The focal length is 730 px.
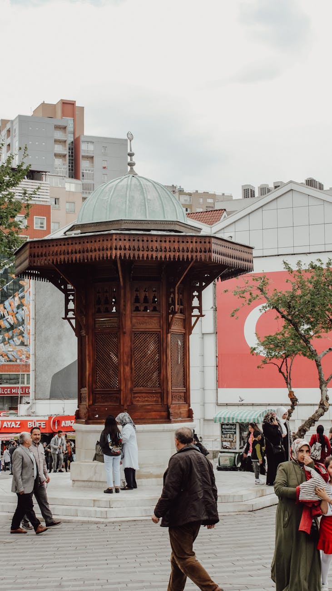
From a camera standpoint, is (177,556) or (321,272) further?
(321,272)

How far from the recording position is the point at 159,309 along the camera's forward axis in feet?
50.2

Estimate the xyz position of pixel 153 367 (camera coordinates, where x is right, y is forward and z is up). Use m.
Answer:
(-0.25, 15.16, -1.48)

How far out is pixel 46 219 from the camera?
70.8 m

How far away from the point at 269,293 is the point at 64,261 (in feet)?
61.1

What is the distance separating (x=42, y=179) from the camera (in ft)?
253

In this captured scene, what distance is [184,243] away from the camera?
1441cm

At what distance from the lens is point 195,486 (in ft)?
22.5

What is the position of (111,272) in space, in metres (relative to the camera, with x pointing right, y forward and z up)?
(-1.13, 15.34, 0.47)

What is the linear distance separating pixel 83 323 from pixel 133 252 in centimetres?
227

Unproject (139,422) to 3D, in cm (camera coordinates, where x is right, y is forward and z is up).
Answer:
(-54, 1477, -257)

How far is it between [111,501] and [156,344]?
3.80 metres

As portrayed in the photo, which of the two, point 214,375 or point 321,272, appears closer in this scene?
point 321,272

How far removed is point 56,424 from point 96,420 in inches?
947

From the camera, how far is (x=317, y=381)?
31078 mm

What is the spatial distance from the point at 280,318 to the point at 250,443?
1470 centimetres

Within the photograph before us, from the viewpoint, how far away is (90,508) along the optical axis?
1238cm

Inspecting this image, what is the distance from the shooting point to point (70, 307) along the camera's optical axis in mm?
34719

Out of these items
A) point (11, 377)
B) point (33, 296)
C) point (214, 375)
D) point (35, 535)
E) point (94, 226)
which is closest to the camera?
point (35, 535)

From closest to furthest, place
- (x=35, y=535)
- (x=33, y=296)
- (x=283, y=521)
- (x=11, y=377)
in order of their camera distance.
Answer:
(x=283, y=521) < (x=35, y=535) < (x=33, y=296) < (x=11, y=377)

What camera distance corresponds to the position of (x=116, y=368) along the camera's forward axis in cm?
1505

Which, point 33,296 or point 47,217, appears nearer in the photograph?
point 33,296

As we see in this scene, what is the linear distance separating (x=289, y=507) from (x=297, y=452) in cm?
50
